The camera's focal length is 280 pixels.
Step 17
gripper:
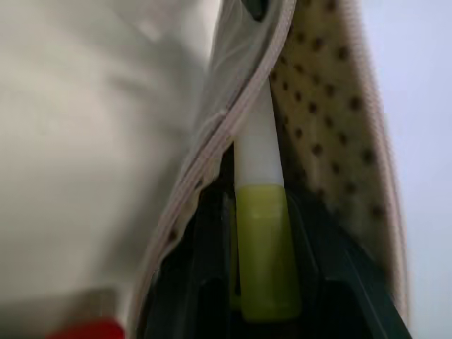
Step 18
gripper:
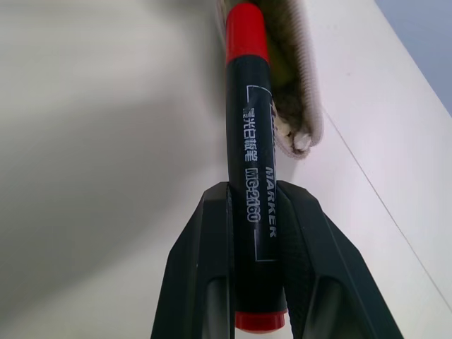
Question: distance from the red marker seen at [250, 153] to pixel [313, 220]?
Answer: 3 centimeters or so.

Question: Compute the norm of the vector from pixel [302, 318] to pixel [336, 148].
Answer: Estimated: 24 centimeters.

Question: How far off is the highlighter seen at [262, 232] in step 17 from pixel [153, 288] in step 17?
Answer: About 3 centimeters, straight-line.

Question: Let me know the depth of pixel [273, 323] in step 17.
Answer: It's about 7 centimeters away.

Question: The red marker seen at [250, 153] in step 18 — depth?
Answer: Approximately 9 centimeters.

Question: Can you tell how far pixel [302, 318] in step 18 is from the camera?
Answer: The depth is 7 centimeters.

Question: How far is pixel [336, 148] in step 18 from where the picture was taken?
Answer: Close to 28 centimeters.

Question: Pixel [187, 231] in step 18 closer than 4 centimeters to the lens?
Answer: No

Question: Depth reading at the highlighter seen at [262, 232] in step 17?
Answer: Somewhere near 7 centimeters.

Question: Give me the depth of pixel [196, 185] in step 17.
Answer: Roughly 7 centimeters.

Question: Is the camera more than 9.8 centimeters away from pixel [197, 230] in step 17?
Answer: No

